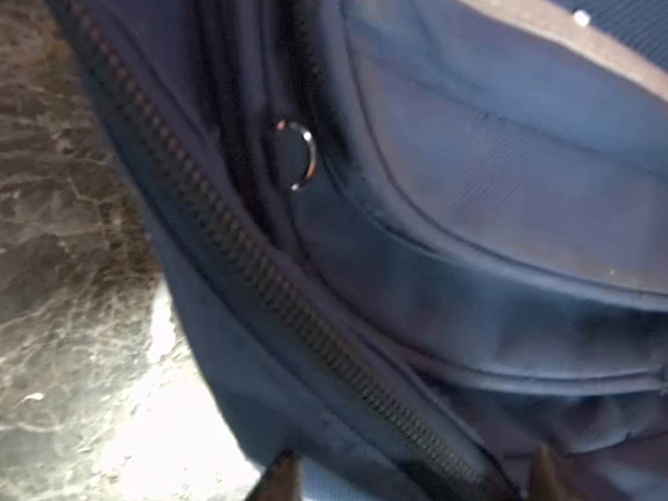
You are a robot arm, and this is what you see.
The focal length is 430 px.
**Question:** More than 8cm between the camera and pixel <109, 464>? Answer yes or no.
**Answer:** yes

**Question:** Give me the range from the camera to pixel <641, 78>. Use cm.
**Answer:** 9.4cm

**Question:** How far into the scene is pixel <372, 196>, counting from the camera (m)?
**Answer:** 0.084m

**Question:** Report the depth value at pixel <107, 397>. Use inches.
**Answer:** 5.6in

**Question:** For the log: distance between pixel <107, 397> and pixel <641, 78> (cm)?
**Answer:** 16.9cm

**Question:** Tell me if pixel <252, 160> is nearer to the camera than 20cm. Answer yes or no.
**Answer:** yes

